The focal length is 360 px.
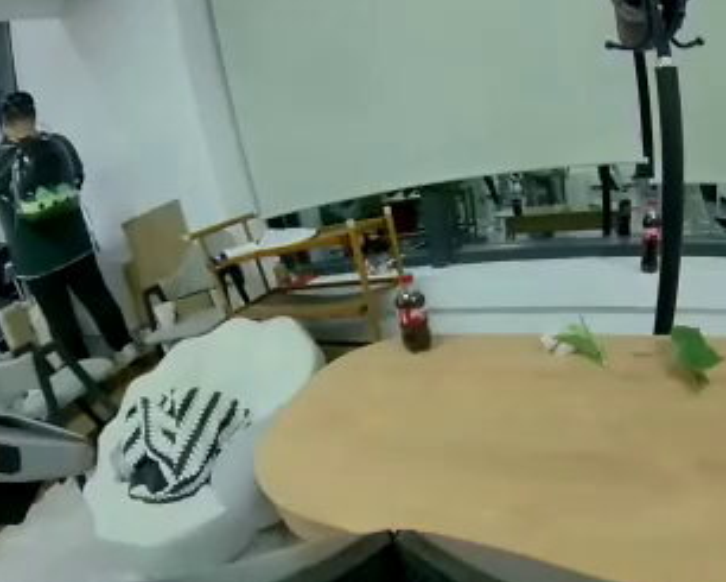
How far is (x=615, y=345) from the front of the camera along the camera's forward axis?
0.545 m

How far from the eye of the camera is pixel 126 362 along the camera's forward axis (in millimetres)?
1965

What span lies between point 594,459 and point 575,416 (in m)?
0.083

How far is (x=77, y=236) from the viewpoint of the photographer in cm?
174.7

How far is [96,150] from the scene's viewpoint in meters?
2.147

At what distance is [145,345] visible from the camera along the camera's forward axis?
210.0cm

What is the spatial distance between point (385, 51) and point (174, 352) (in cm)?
145.4

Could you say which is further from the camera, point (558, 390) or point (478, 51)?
point (478, 51)

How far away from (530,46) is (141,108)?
1946mm

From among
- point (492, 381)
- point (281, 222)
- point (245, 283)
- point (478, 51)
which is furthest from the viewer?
point (281, 222)

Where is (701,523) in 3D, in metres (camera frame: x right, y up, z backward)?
(0.338, -0.219, -0.220)

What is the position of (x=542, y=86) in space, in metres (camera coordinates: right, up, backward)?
(0.613, 0.743, -1.127)

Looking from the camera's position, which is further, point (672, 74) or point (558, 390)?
point (672, 74)

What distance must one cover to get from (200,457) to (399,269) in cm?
84.3

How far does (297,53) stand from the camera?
1516 millimetres

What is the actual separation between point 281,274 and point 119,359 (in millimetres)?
1222

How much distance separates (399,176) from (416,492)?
4.398 feet

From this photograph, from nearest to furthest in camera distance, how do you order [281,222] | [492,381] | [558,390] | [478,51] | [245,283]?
[558,390] < [492,381] < [478,51] < [245,283] < [281,222]

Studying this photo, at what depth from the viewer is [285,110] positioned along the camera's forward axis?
1.644 m

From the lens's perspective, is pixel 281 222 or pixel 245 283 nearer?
pixel 245 283

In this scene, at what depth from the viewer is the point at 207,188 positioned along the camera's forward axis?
175.7 cm

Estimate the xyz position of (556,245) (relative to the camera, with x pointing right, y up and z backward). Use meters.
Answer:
(0.804, 0.209, -1.393)

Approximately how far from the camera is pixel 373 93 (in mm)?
1432
